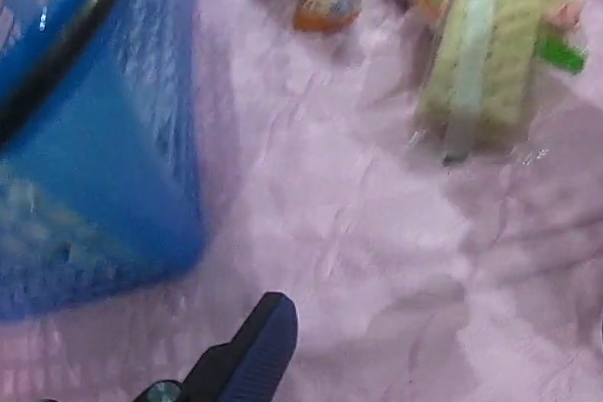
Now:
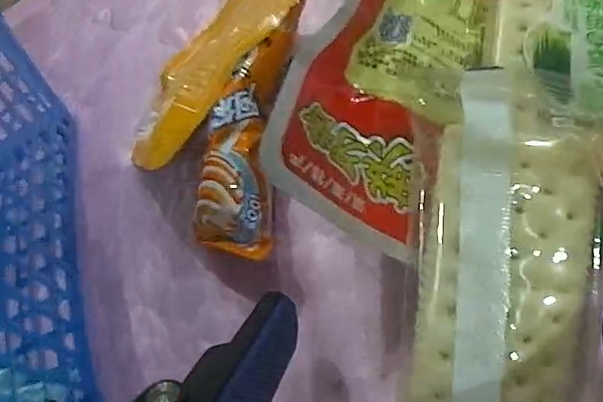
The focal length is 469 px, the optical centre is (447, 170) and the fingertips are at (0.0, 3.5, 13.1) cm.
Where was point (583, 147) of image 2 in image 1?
[535, 4]
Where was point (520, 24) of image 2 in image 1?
out of view
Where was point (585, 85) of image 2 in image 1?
out of view
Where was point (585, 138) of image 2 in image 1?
[537, 0]
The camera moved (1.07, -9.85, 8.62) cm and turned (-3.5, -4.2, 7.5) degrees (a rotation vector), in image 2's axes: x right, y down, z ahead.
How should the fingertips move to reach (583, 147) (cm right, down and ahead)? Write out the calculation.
In image 1: (535, 4)
Lens distortion: too large to triangulate
Estimated depth ≈ 12.4 cm
Right of the camera = (x − centre x) × depth ÷ focal length = (583 − 447) × 12.4 ÷ 469 = 3.6 cm
Down from the camera = (y − centre y) × depth ÷ focal length = (147 − 170) × 12.4 ÷ 469 = -0.6 cm
From the fingertips = (right, down, depth) − fingertips = (3.6, -0.6, 12.4) − (0.0, 3.5, 13.1) = (3.6, -4.1, -0.7) cm
Would the fingertips close on that exact spot? no
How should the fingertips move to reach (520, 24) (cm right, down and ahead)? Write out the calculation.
In image 1: out of view, so can't triangulate
Estimated depth ≈ 15.1 cm
Right of the camera ≈ 2.4 cm
Down from the camera ≈ -4.9 cm
From the fingertips = (right, down, depth) − fingertips = (2.4, -4.9, 15.1) − (0.0, 3.5, 13.1) = (2.4, -8.4, 2.0) cm
Would the fingertips close on that exact spot? no
